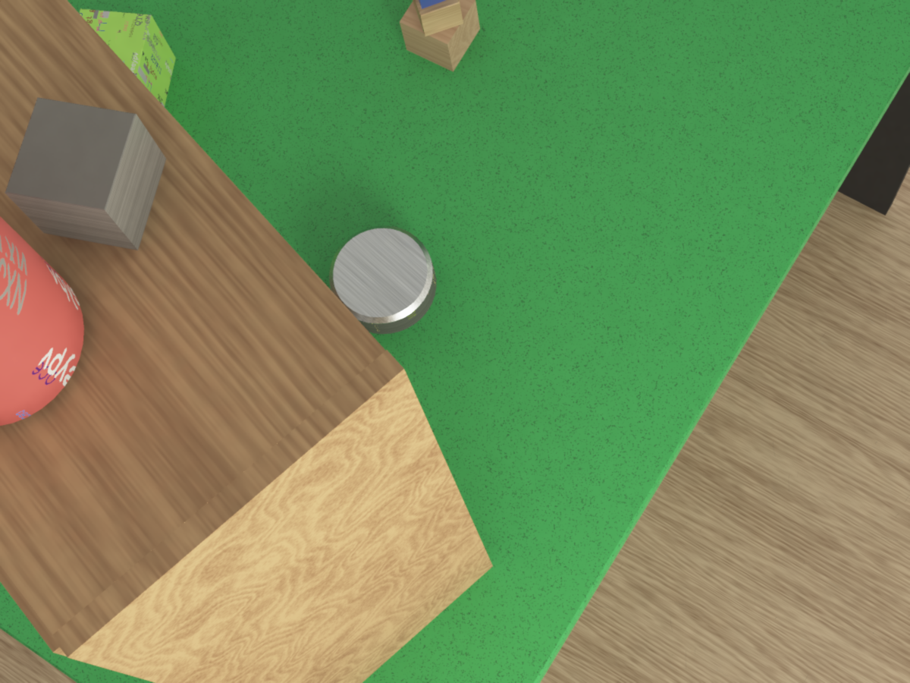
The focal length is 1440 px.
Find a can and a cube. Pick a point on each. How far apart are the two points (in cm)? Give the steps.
Can: at (384, 278), depth ≈ 116.2 cm
Cube: at (86, 173), depth ≈ 61.1 cm
Difference across the image ≈ 10.1 cm
Depth difference = 116.2 - 61.1 = 55.1 cm
Straight-line distance = √(difference across the image² + depth difference²) = √(10.1² + 55.1²) = 56.0 cm
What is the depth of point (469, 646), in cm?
109.9
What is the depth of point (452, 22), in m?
1.205
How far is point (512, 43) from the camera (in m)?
1.256
